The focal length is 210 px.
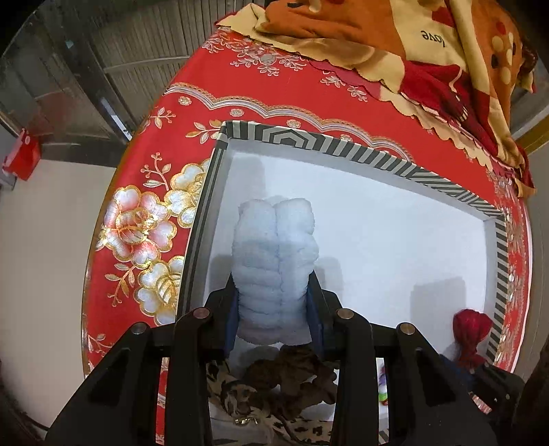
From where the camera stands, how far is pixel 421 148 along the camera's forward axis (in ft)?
0.62

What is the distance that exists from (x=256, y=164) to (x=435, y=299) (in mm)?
203

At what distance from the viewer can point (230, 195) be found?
148 millimetres

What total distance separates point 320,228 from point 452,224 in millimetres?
158

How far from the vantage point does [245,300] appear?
0.10 metres

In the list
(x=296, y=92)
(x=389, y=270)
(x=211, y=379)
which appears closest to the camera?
(x=211, y=379)

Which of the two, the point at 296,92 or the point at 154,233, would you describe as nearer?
the point at 154,233

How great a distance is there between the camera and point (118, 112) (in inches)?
29.01

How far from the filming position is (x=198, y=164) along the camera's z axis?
155 millimetres

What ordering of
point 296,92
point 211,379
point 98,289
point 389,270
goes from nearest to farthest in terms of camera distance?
point 211,379 < point 98,289 < point 389,270 < point 296,92

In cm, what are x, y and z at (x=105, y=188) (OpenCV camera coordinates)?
(-98.5, -21.2, 95.4)

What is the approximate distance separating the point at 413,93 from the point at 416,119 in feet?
0.14

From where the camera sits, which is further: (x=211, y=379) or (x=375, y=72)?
(x=375, y=72)

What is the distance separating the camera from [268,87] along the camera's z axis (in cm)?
18.3

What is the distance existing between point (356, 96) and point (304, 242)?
194mm

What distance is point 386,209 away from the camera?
15.8 cm

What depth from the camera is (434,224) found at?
0.529 ft

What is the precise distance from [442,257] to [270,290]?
0.581ft

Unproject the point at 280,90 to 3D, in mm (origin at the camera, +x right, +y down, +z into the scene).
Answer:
(9, -135, 183)

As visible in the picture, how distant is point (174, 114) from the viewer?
0.505 ft

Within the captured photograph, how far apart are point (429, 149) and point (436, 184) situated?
3.28 inches

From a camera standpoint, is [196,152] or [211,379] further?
[196,152]

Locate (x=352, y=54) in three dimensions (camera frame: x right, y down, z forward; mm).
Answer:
(104, -218, 191)
